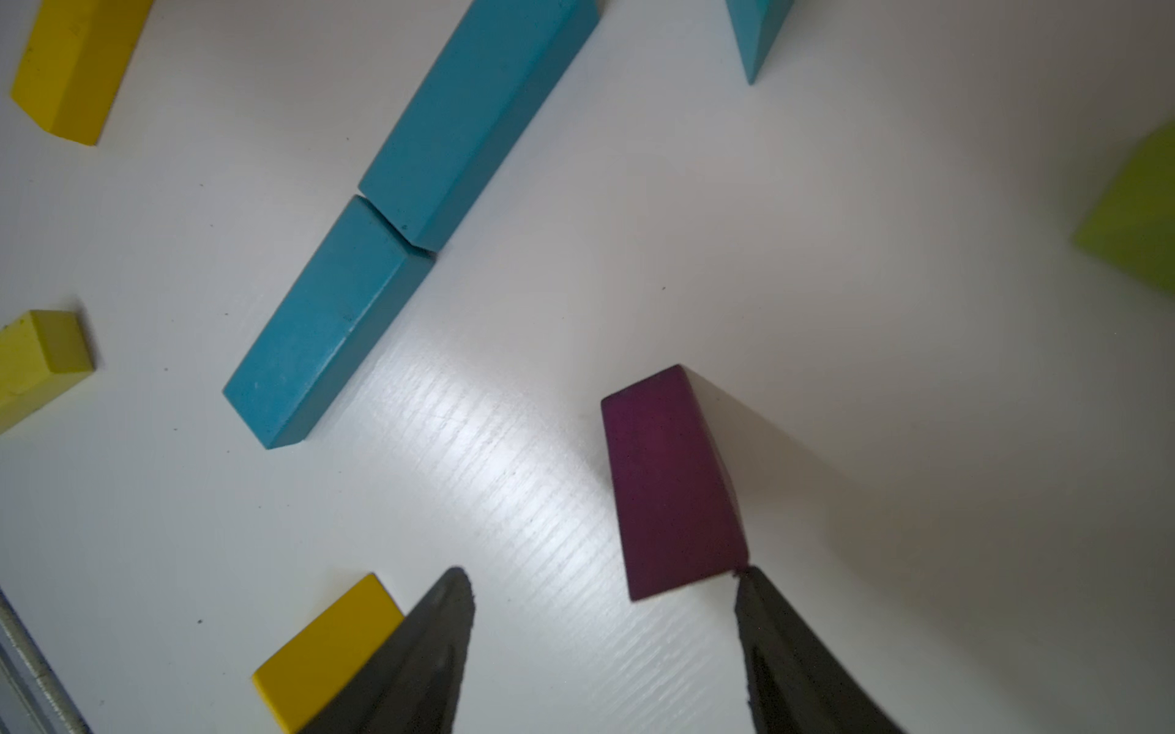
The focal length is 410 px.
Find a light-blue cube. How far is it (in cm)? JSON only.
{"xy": [365, 271], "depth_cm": 13.9}
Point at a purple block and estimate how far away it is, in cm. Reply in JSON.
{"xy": [683, 539], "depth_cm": 9.2}
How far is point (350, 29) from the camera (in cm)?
15.0
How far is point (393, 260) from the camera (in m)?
0.137
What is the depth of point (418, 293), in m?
0.149
